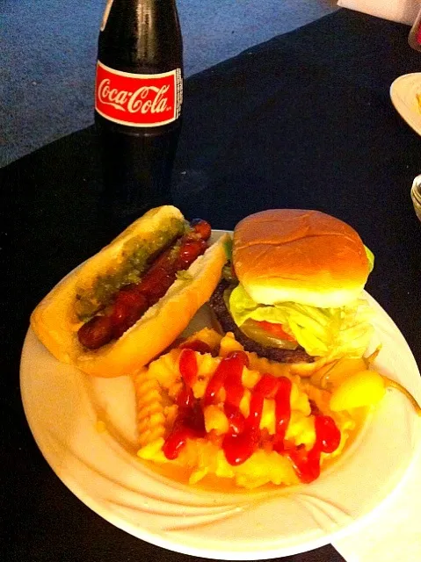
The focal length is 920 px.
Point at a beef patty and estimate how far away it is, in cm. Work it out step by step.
Pixel: (247, 341)
Endpoints: (209, 300), (312, 362)
Size in pixels = √((312 - 209)² + (362 - 300)²) = 120 px
Physical size ≈ 8.0 cm
Depth = focal length × physical size / size in pixels = 920 × 8.0 / 120 = 61.3 cm
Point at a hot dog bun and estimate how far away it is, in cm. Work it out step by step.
Pixel: (152, 321)
Endpoints: (50, 351), (228, 237)
Size in pixels = √((228 - 50)² + (351 - 237)²) = 211 px
Physical size ≈ 13.4 cm
Depth = focal length × physical size / size in pixels = 920 × 13.4 / 211 = 58.4 cm
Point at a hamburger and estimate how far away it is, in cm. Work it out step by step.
Pixel: (296, 286)
Endpoints: (238, 223), (359, 355)
Size in pixels = √((359 - 238)² + (355 - 223)²) = 179 px
Physical size ≈ 11.7 cm
Depth = focal length × physical size / size in pixels = 920 × 11.7 / 179 = 60.1 cm
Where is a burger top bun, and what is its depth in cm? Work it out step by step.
Pixel: (300, 258)
Endpoints: (233, 246), (368, 270)
Size in pixels = √((368 - 233)² + (270 - 246)²) = 137 px
Physical size ≈ 8.8 cm
Depth = focal length × physical size / size in pixels = 920 × 8.8 / 137 = 59.1 cm
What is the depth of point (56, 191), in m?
0.70
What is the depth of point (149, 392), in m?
0.55
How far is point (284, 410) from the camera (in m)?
0.52
